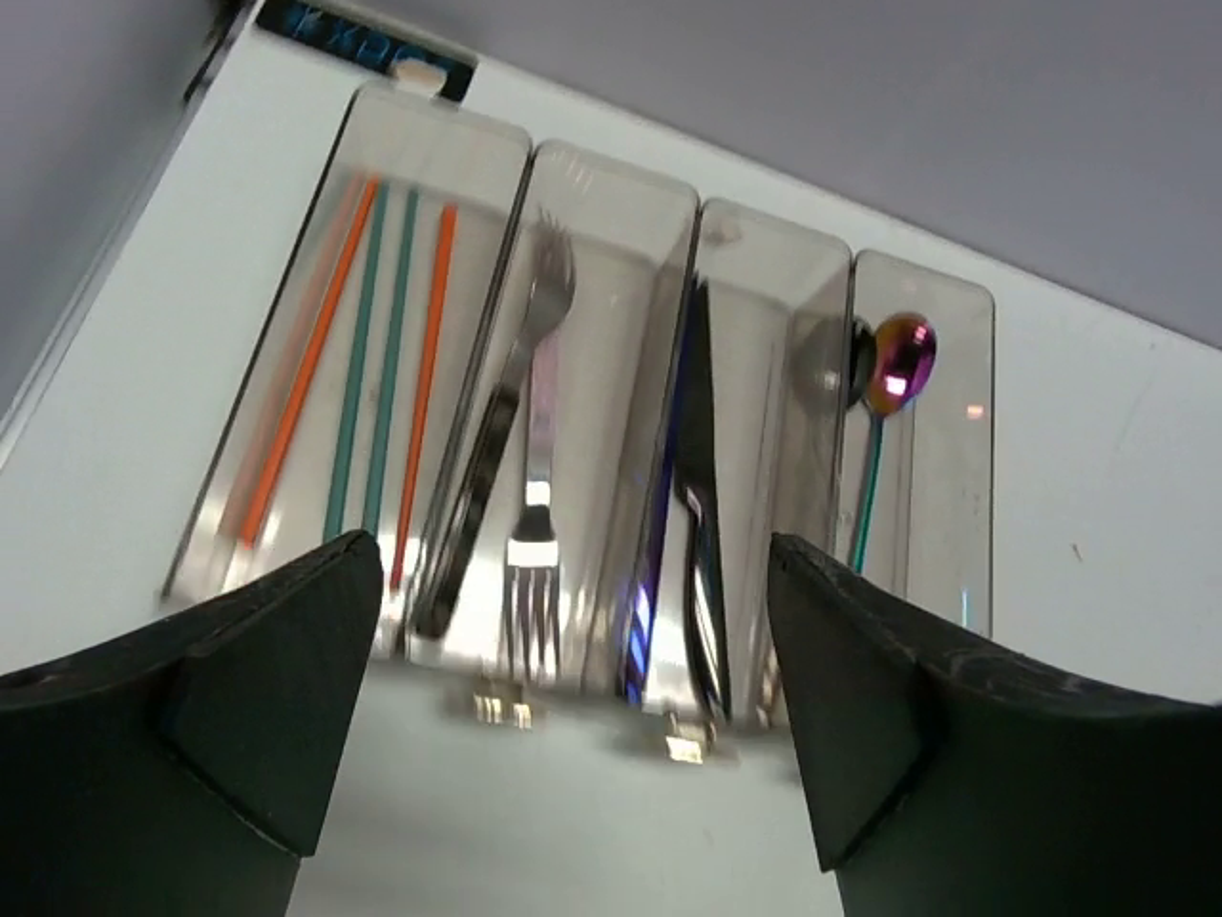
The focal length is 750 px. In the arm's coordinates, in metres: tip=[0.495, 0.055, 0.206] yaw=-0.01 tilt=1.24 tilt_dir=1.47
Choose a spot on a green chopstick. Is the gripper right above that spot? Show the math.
Green chopstick: at (340, 467)
Spot straight below the gripper: (467, 647)
Gap right in the image ≈ -0.061 m
Gap up in the image ≈ 0.074 m
Image right, in the arm's axes = (cos(yaw), sin(yaw)) = (cos(-0.01), sin(-0.01)) = (1.000, -0.010)
Image up, in the arm's axes = (-sin(yaw), cos(yaw)) = (0.010, 1.000)
Move = gap right * image right + gap up * image up = -0.061 * (1.000, -0.010) + 0.074 * (0.010, 1.000) = (-0.060, 0.075) m
Goal = tip + move = (0.495, 0.055) + (-0.060, 0.075) = (0.435, 0.130) m
Distance to move = sqrt((-0.060)^2 + 0.075^2) = 0.096 m
Lined up (within 0.02 m)? 0.096 >= 0.02, so no
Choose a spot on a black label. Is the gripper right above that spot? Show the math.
Black label: at (367, 46)
Spot straight below the gripper: (467, 647)
Gap right in the image ≈ -0.074 m
Gap up in the image ≈ 0.303 m
Image right, in the arm's axes = (cos(yaw), sin(yaw)) = (cos(-0.01), sin(-0.01)) = (1.000, -0.010)
Image up, in the arm's axes = (-sin(yaw), cos(yaw)) = (0.010, 1.000)
Move = gap right * image right + gap up * image up = -0.074 * (1.000, -0.010) + 0.303 * (0.010, 1.000) = (-0.071, 0.304) m
Goal = tip + move = (0.495, 0.055) + (-0.071, 0.304) = (0.424, 0.359) m
Distance to move = sqrt((-0.071)^2 + 0.304^2) = 0.312 m
Lined up (within 0.02 m)? 0.312 >= 0.02, so no
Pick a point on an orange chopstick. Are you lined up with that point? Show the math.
Orange chopstick: at (287, 428)
Spot straight below the gripper: (467, 647)
Gap right in the image ≈ -0.085 m
Gap up in the image ≈ 0.089 m
Image right, in the arm's axes = (cos(yaw), sin(yaw)) = (cos(-0.01), sin(-0.01)) = (1.000, -0.010)
Image up, in the arm's axes = (-sin(yaw), cos(yaw)) = (0.010, 1.000)
Move = gap right * image right + gap up * image up = -0.085 * (1.000, -0.010) + 0.089 * (0.010, 1.000) = (-0.084, 0.090) m
Goal = tip + move = (0.495, 0.055) + (-0.084, 0.090) = (0.411, 0.145) m
Distance to move = sqrt((-0.084)^2 + 0.090^2) = 0.123 m
Lined up (within 0.02 m)? 0.123 >= 0.02, so no
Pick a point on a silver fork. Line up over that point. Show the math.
Silver fork: at (554, 285)
Spot straight below the gripper: (467, 647)
Gap right in the image ≈ 0.030 m
Gap up in the image ≈ 0.175 m
Image right, in the arm's axes = (cos(yaw), sin(yaw)) = (cos(-0.01), sin(-0.01)) = (1.000, -0.010)
Image up, in the arm's axes = (-sin(yaw), cos(yaw)) = (0.010, 1.000)
Move = gap right * image right + gap up * image up = 0.030 * (1.000, -0.010) + 0.175 * (0.010, 1.000) = (0.032, 0.175) m
Goal = tip + move = (0.495, 0.055) + (0.032, 0.175) = (0.527, 0.230) m
Distance to move = sqrt(0.032^2 + 0.175^2) = 0.178 m
Lined up before moving (within 0.02 m)? 0.178 >= 0.02, so no
